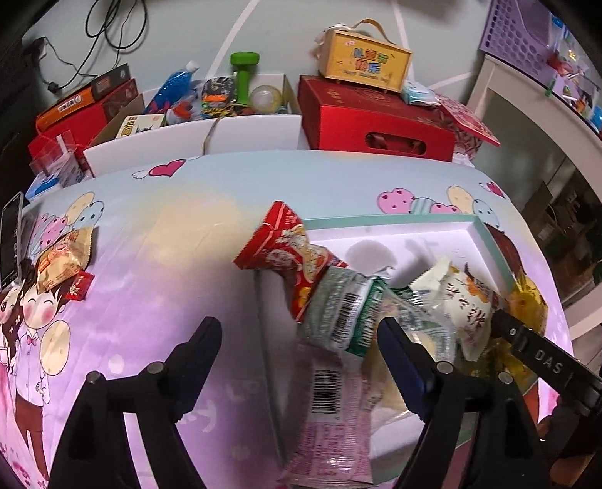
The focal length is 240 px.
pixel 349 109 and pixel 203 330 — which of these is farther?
pixel 349 109

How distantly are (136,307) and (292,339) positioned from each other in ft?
0.485

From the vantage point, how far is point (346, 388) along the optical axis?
0.129 meters

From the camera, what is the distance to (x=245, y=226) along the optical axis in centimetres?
24.3

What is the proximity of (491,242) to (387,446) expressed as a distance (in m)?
0.267

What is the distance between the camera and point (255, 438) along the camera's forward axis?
128 millimetres

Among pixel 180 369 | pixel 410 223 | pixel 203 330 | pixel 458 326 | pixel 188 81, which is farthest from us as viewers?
pixel 188 81

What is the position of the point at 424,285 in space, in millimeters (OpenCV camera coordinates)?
(103, 33, 176)

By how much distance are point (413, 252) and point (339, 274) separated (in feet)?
0.398

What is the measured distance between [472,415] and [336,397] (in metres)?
0.156

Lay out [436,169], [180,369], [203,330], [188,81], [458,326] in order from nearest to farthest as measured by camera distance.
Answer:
[180,369] < [203,330] < [458,326] < [436,169] < [188,81]

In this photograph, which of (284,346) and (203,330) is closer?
(203,330)

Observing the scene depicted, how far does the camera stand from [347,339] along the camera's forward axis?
0.447ft

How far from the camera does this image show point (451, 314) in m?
0.155

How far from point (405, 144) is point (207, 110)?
43.2 cm

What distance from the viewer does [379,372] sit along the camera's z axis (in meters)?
0.131

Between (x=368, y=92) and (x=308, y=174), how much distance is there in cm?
34.3

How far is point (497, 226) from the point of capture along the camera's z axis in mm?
277

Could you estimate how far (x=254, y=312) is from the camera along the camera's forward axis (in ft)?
0.622

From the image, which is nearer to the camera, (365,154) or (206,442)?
(206,442)

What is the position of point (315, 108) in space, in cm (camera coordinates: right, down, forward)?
(2.8, -25.5, 39.0)

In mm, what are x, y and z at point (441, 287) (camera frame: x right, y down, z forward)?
(120, 35, 173)

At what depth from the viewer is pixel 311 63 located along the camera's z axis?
0.490 metres
